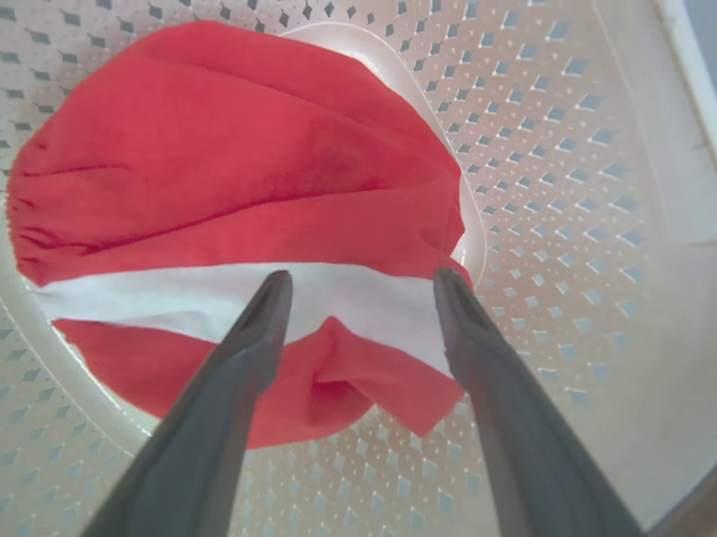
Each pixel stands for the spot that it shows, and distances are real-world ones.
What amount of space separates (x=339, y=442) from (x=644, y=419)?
132mm

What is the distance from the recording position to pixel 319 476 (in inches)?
6.94

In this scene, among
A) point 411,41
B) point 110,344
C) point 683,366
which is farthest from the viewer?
point 411,41

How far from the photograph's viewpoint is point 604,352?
0.14m

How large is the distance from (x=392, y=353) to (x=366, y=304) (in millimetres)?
22

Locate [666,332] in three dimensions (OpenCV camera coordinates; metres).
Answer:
(0.108, 0.023, 0.124)

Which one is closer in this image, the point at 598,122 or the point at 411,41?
the point at 598,122

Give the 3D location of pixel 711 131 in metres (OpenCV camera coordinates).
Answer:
(0.100, -0.039, 0.096)

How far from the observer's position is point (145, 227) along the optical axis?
15.3 centimetres

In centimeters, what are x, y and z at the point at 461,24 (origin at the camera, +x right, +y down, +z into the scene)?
(4.6, -10.9, 15.8)

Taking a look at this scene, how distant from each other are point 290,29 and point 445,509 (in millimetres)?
232

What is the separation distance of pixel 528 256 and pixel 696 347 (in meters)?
0.09

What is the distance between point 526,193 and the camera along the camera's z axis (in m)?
0.18

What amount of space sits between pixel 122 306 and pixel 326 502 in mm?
118

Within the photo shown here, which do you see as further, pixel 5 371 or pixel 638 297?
pixel 5 371

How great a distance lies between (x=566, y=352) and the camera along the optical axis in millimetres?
157

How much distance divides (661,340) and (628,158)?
0.07 metres

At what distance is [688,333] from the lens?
0.12 metres

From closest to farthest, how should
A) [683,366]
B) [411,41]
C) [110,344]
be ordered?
[683,366] < [110,344] < [411,41]

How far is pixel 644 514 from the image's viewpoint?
0.10 m

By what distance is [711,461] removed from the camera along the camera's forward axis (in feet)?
0.32

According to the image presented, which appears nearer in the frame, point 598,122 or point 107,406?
point 598,122

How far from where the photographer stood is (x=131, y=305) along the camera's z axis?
14.6 centimetres
